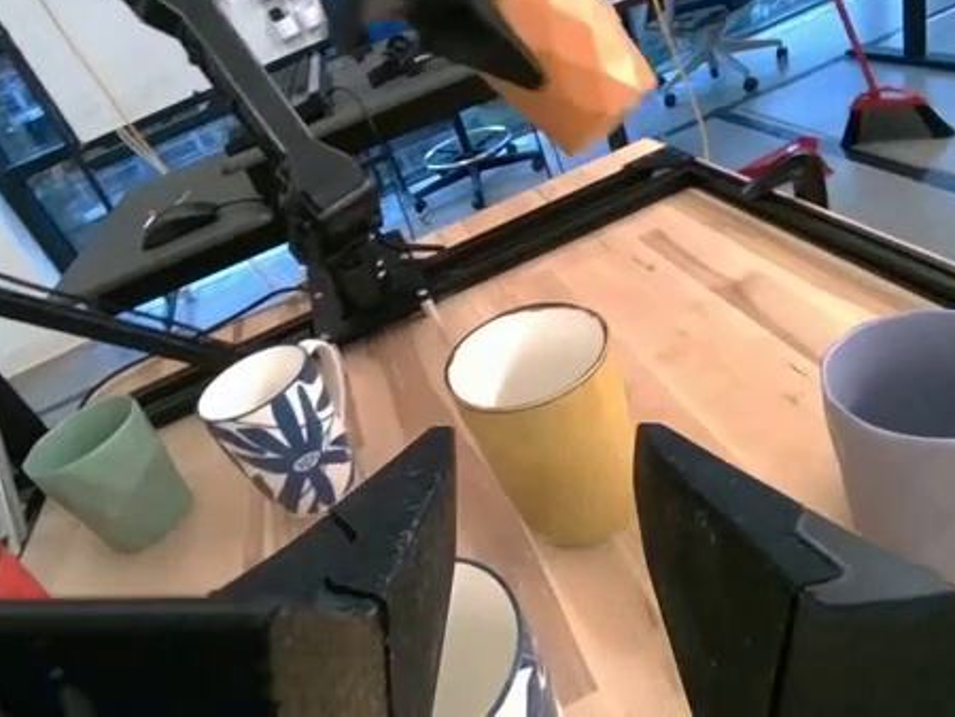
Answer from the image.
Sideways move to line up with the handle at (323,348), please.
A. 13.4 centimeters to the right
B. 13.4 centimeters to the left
B
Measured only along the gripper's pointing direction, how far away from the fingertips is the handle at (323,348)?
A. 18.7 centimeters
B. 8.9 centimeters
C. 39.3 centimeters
C
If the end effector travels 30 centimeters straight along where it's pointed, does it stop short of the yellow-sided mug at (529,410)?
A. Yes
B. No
B
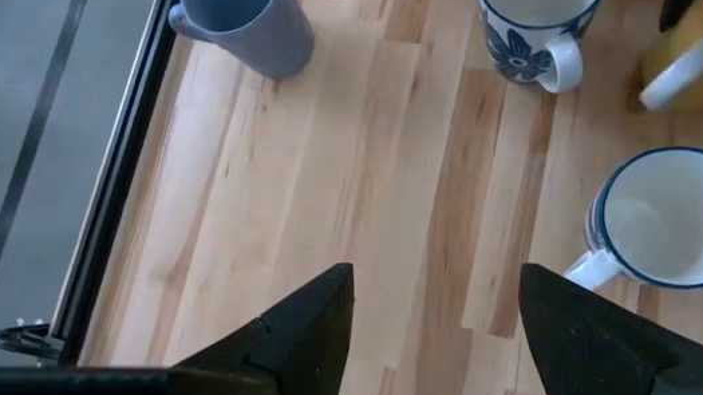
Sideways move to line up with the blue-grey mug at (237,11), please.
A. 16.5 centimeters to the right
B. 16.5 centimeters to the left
B
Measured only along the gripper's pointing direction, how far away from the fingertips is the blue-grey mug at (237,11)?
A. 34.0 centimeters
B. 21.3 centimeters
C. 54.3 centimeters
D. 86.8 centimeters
A
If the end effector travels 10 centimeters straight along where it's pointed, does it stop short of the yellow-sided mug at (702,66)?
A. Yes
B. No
A
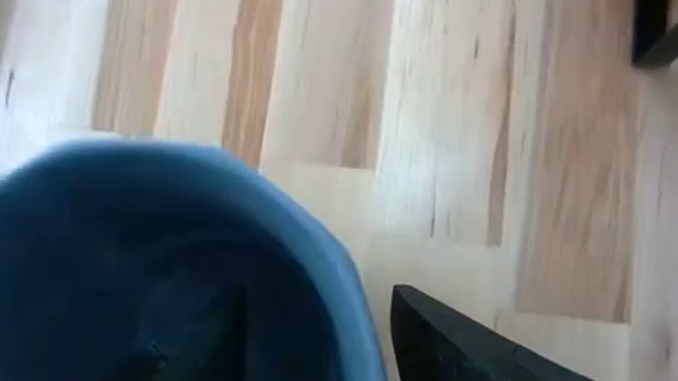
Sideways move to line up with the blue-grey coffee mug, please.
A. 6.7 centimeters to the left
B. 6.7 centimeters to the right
A
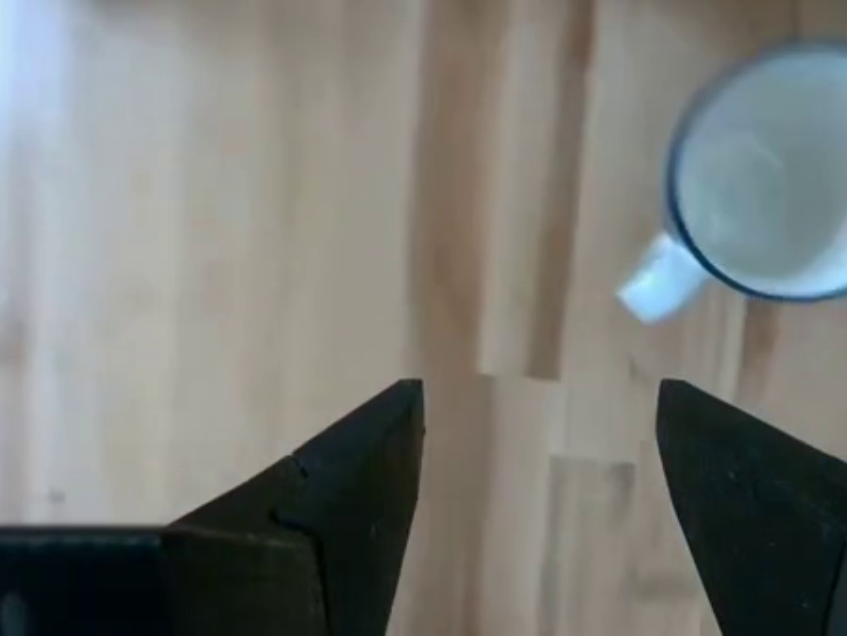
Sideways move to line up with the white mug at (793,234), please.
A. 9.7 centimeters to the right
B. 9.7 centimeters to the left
A
